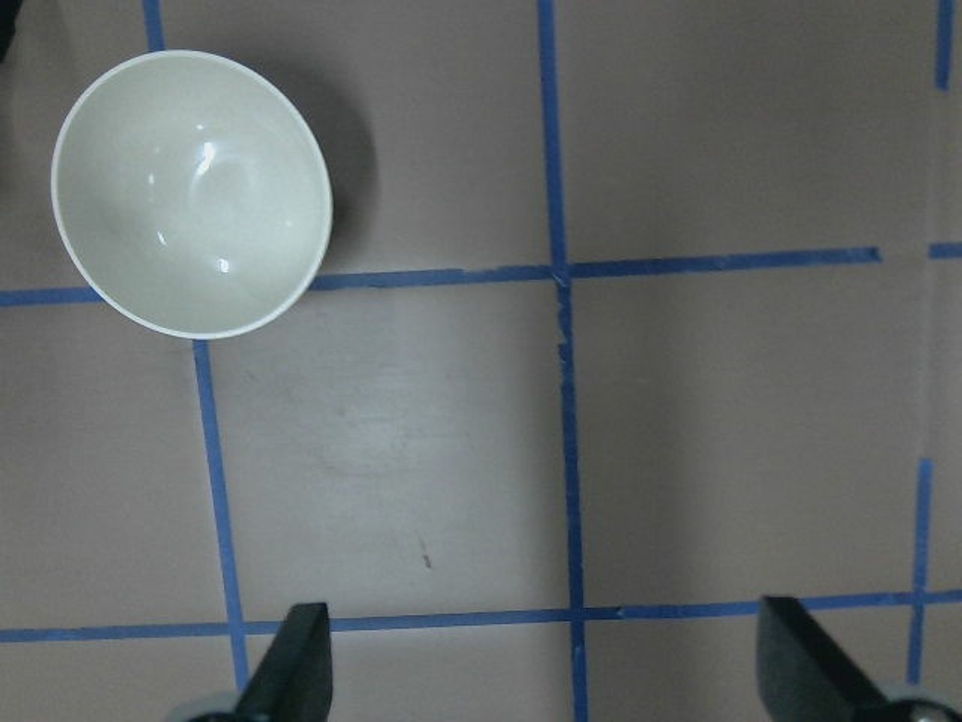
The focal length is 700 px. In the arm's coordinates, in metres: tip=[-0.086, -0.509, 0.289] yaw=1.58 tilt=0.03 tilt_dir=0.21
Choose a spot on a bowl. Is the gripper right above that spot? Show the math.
Bowl: pixel (193, 193)
Spot straight below the gripper: (503, 383)
Offset right in the picture: about -0.195 m
Offset up in the picture: about 0.127 m
Picture right, in the arm's axes = (cos(yaw), sin(yaw)) = (cos(1.58), sin(1.58)) = (-0.009, 1.000)
Picture up, in the arm's axes = (-sin(yaw), cos(yaw)) = (-1.000, -0.009)
Move = offset right * picture right + offset up * picture up = -0.195 * (-0.009, 1.000) + 0.127 * (-1.000, -0.009) = (-0.125, -0.196) m
New position = tip + move = (-0.086, -0.509) + (-0.125, -0.196) = (-0.211, -0.705) m
Distance to move = sqrt((-0.125)^2 + (-0.196)^2) = 0.232 m
Lined up (within 0.02 m)? 0.232 >= 0.02, so no
